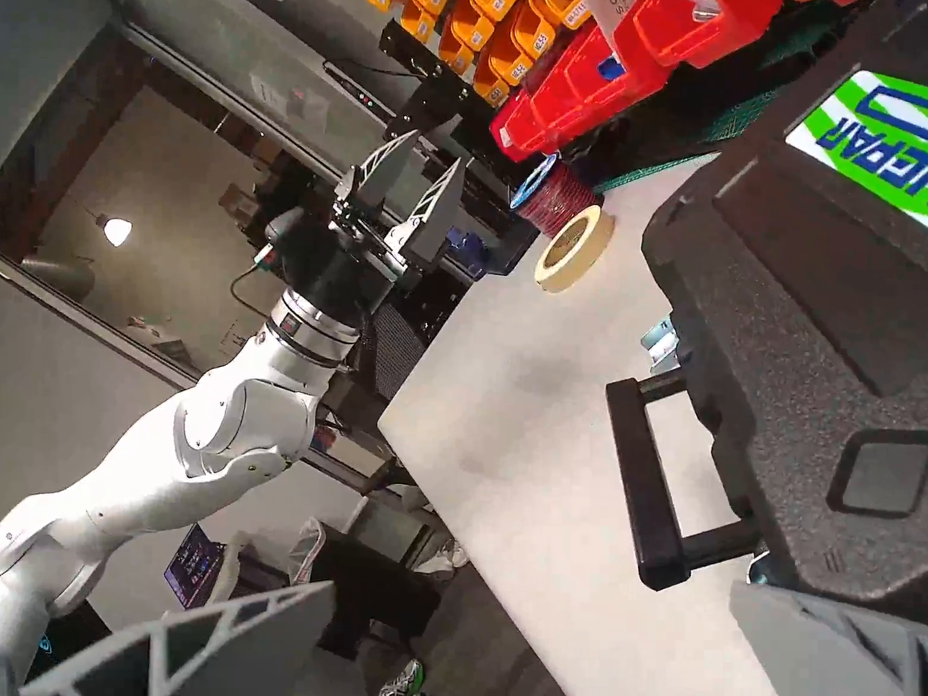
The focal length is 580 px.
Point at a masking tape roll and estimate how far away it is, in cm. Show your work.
Position in the image: (592, 233)
Endpoints: (541, 286), (606, 214)
Apparent size = sqrt((606 - 541)^2 + (286 - 214)^2) = 97 px
Physical size: about 11.2 cm
Distance from the camera = focal length * physical size / apparent size = 580 * 11.2 / 97 = 67.0 cm
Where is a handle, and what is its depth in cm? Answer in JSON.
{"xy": [666, 553], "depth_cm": 20.1}
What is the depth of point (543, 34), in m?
0.687
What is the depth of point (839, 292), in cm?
16.0
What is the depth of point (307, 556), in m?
2.332
